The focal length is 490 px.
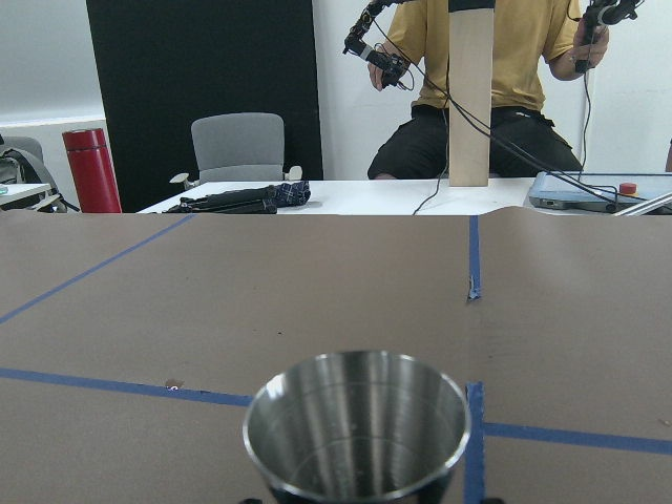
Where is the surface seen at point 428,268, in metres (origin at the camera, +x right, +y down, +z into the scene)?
(0.090, 0.013, 0.475)

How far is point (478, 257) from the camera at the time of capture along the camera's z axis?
0.492 meters

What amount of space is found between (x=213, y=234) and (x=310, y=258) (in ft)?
0.560

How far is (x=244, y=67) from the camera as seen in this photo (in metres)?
2.354

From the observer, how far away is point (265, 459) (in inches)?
4.48

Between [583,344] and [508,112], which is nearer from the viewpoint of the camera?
[583,344]

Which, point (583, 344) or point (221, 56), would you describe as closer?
point (583, 344)

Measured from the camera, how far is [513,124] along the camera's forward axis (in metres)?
1.469

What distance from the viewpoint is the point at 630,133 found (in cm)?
223.5

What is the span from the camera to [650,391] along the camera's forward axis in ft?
0.926

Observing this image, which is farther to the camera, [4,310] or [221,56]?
[221,56]

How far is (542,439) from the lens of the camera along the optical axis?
0.253 meters

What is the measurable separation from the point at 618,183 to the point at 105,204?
1.002 metres

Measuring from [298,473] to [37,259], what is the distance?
580 millimetres

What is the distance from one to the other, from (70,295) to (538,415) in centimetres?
42.6

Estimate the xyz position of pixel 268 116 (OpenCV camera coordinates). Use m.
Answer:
(-0.326, -0.663, 2.333)

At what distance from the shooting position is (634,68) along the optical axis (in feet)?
7.019

